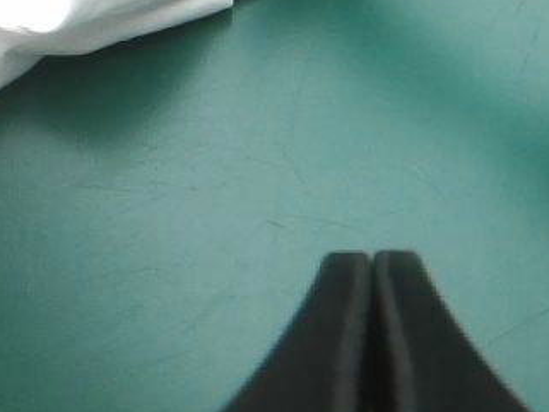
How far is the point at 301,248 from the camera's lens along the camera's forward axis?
420mm

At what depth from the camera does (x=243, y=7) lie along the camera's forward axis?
1.482 feet

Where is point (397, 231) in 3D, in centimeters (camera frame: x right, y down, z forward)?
(6.1, 1.3, 42.4)

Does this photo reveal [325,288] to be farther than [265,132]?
No

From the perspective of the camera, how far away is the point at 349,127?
437 mm

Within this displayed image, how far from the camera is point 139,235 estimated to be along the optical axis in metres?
0.42

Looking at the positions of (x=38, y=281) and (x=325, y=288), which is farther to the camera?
(x=38, y=281)

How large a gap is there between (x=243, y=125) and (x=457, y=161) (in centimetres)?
11.3

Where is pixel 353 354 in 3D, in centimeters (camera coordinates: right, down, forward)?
(0.8, 1.5, 9.1)

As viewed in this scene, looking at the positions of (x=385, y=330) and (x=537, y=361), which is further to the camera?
(x=537, y=361)

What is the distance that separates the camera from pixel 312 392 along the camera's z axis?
0.08 m

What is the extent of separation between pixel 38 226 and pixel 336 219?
0.14 metres

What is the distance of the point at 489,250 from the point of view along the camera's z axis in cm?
42.4

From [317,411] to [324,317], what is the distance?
1.9cm

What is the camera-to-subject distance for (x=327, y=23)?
0.45 meters

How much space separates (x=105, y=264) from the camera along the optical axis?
41.2 cm

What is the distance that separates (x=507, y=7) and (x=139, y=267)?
0.800 feet

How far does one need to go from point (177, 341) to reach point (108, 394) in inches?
1.39

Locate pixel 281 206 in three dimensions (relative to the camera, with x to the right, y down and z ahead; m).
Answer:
(0.003, 0.000, 0.425)

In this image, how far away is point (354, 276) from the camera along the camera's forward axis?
0.354 feet

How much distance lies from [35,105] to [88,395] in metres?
0.14
